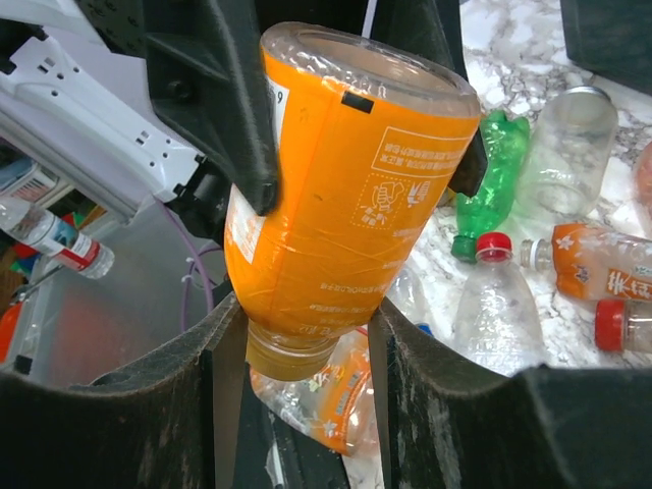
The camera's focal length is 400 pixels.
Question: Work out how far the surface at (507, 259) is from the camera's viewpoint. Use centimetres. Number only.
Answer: 36.6

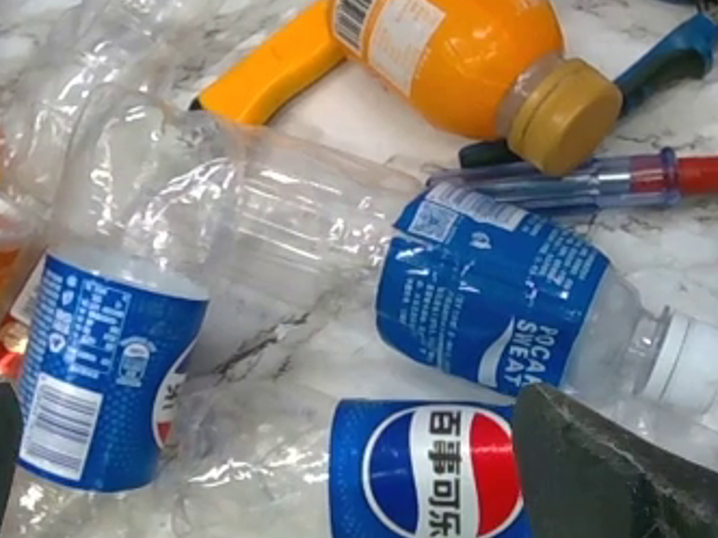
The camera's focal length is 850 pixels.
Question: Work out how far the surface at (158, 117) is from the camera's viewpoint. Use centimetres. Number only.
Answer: 29.5

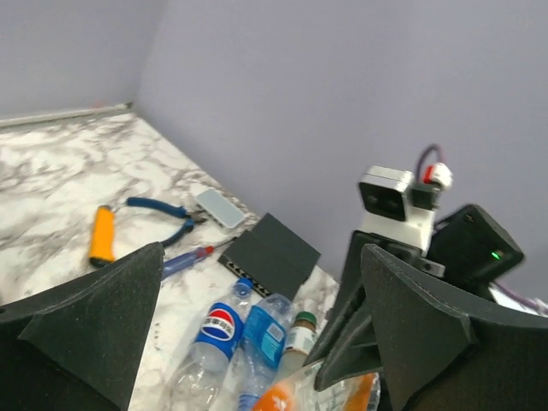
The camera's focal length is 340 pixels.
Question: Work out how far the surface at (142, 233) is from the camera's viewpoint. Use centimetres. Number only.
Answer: 58.3

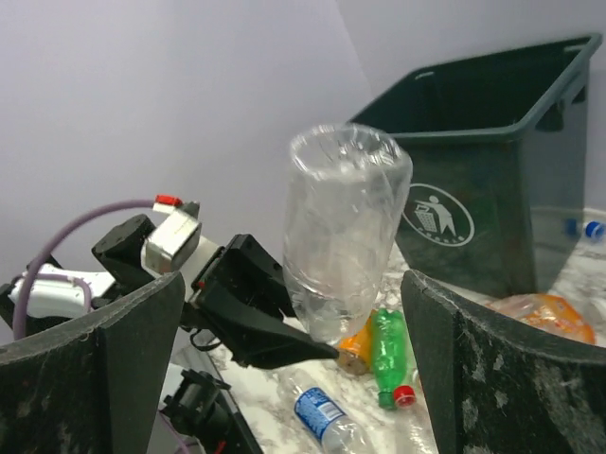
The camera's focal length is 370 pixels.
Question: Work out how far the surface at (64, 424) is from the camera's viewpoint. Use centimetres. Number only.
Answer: 7.7

